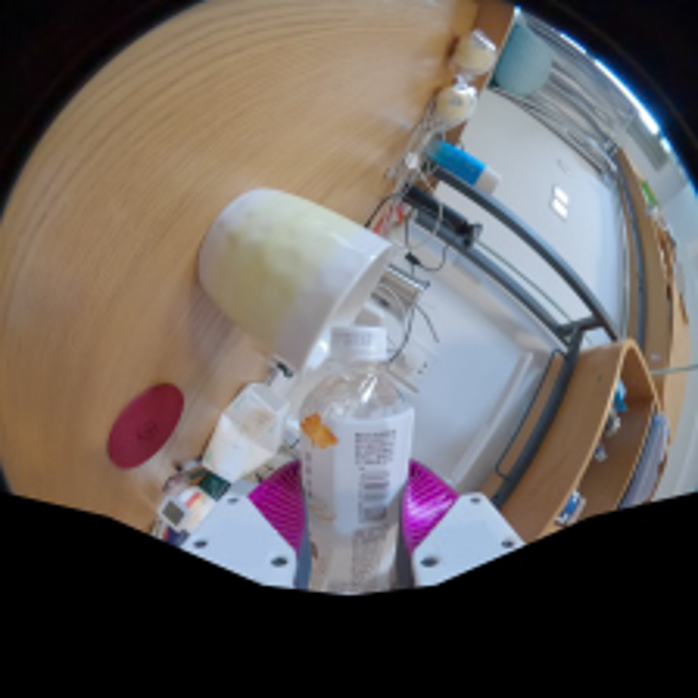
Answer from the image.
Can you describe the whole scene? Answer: A two-sided gripper grasps a labelled clear bottle in a wide, round fisheye view. Beside it is a wood-grain tabletop with a pale yellow and white cup-like container, a dark red disc and assorted small items. To the right are dark metal bars, white surfaces and a wooden shelf-like unit.
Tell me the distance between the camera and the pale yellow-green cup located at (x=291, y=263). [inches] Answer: 4.3 in
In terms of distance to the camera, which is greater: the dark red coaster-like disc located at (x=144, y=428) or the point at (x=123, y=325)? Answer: the dark red coaster-like disc located at (x=144, y=428)
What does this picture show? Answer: A gripper with magenta pads holds a clear bottle with a white cap near a wooden tabletop, in a fisheye view.
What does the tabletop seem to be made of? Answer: Wood, or a wood-look laminate
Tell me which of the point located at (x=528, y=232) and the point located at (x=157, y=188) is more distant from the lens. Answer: the point located at (x=528, y=232)
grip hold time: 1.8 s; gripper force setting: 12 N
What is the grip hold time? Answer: 1.8 s
